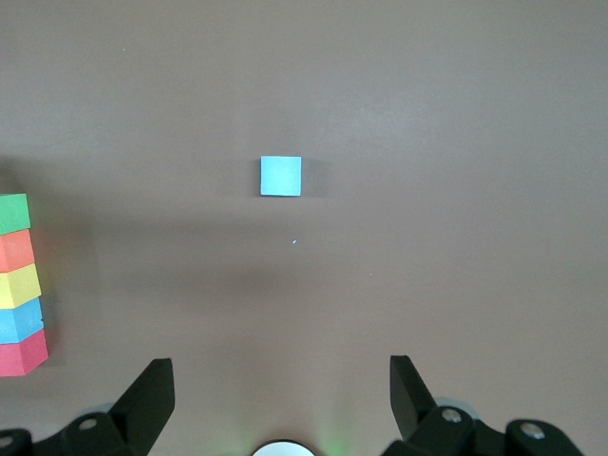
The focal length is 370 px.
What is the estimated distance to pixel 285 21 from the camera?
57.2 cm

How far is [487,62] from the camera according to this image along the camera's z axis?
1.907 ft

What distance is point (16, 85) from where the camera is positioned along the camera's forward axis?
0.591 metres

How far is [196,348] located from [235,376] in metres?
0.090

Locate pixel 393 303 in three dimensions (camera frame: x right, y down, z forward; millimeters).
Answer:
(156, 132, 654)

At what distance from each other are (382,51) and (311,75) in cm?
11.9

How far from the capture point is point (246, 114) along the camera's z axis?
597 millimetres

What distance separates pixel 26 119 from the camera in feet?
1.968

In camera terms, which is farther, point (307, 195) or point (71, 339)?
point (71, 339)

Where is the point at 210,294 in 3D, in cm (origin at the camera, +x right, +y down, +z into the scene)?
(-17.0, 11.5, 65.2)

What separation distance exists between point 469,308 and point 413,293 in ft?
0.349

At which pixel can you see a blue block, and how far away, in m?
[282, 175], 0.557 m

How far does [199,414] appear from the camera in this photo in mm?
695

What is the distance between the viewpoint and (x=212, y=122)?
0.600 meters

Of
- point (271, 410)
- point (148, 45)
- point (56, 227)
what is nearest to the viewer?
point (148, 45)

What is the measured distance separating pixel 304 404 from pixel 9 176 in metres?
0.657

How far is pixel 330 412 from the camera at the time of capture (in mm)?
693

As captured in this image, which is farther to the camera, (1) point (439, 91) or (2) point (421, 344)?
(2) point (421, 344)
